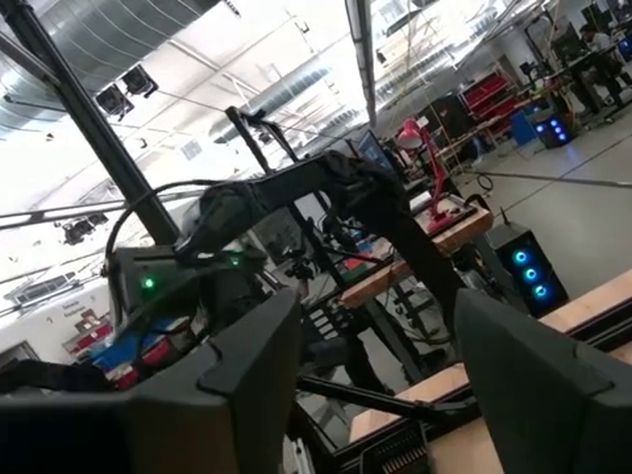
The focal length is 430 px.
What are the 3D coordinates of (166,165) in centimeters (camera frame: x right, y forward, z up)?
(-159.4, 469.9, 77.2)

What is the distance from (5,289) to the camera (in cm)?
456.5

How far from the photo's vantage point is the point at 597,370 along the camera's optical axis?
0.062 metres

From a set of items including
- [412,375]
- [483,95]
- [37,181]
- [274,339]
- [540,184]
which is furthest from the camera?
[483,95]

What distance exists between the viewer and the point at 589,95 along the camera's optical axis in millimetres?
4636

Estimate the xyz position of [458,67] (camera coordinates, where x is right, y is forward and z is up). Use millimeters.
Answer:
(1621, 4710, 1914)

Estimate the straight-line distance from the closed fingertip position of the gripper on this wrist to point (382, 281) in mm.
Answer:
1808

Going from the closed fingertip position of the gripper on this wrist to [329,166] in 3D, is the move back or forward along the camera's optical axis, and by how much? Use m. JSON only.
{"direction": "forward", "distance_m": 0.445}

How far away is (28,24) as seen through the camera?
68.5 cm

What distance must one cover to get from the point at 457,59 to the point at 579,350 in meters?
5.285

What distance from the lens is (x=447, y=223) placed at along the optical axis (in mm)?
1975

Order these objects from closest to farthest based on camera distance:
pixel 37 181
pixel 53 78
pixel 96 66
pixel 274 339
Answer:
pixel 274 339, pixel 53 78, pixel 96 66, pixel 37 181

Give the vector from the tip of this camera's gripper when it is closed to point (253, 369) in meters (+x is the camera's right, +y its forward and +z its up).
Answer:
(-0.027, -0.041, -0.003)

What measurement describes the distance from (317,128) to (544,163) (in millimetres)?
2553

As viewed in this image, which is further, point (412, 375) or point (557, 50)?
point (557, 50)

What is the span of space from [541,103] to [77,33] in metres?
4.664

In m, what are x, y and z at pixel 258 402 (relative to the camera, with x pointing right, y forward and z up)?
(-0.009, 0.070, -0.027)

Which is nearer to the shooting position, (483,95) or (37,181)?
(37,181)

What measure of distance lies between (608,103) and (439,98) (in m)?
1.961

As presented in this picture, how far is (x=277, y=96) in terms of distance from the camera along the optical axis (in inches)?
187.60

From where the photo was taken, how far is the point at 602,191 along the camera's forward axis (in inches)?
128.62

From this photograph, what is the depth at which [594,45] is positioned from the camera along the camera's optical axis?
4597 mm

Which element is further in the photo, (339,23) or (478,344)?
(339,23)

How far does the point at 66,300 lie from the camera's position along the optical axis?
15.378 ft

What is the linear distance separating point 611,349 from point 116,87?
3.713m

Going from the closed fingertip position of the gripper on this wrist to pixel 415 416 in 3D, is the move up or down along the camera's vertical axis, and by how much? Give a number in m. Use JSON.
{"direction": "down", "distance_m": 0.271}

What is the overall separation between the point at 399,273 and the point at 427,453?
49.28 inches
